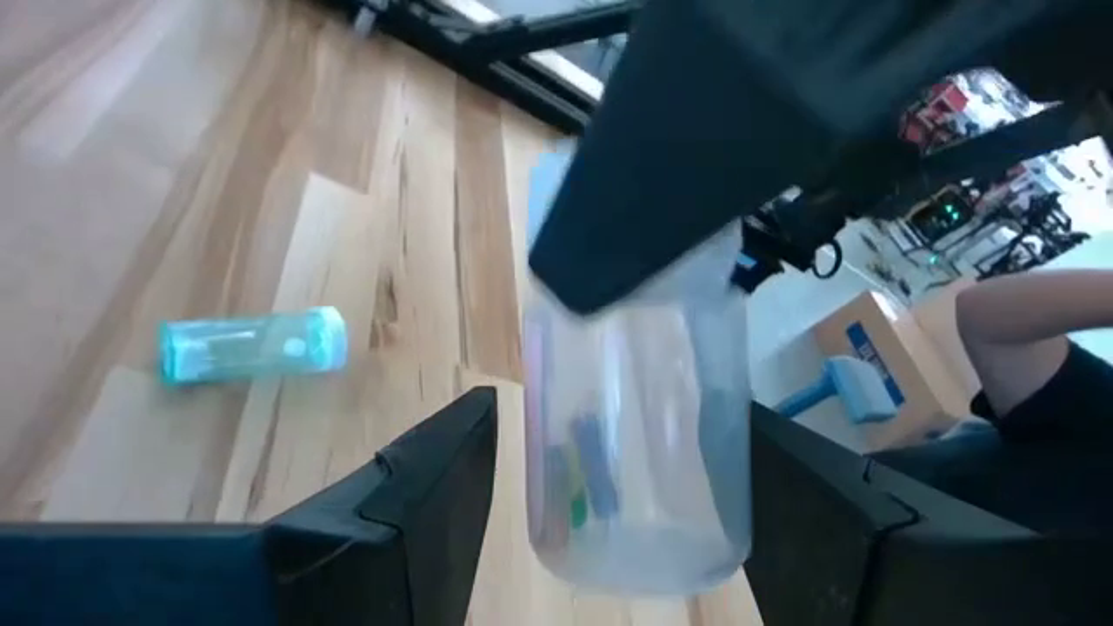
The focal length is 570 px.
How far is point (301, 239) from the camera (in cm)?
27.9
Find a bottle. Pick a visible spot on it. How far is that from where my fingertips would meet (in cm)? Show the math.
Where the fingertips would meet: at (612, 416), depth ~ 11.0 cm
Bottle: at (214, 350), depth ~ 20.6 cm
Forward = object depth - fingertip depth = 20.6 - 11.0 = 9.6 cm
Right of the fingertips ~ -13.8 cm
Down from the fingertips ~ -0.7 cm
Total distance = sqrt(forward**2 + right**2 + down**2) = sqrt(9.6**2 + (-13.8)**2 + (-0.7)**2) = 16.8 cm
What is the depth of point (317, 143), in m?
0.328
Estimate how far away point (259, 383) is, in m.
0.225
